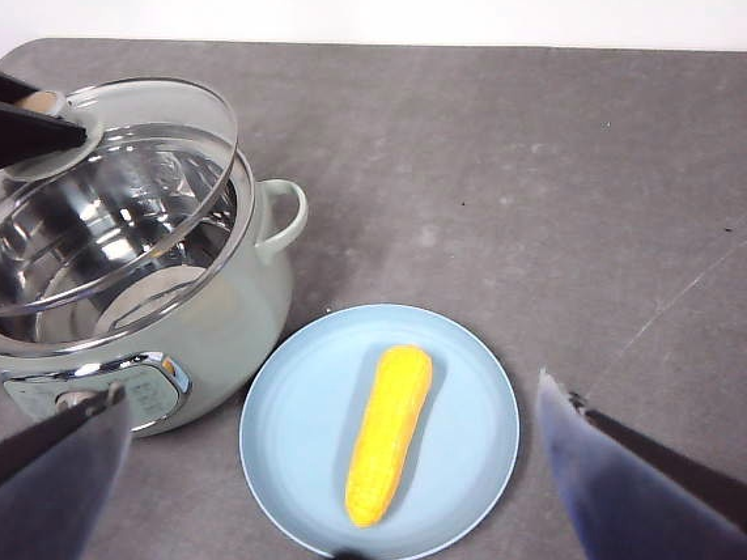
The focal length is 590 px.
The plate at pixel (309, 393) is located 338 millimetres from the end effector's fingertips.
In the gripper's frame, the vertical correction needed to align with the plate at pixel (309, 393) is 174 millimetres down.
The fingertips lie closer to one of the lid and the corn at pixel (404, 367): the corn.
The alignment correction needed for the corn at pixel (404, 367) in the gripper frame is 49 millimetres right and 136 millimetres down.
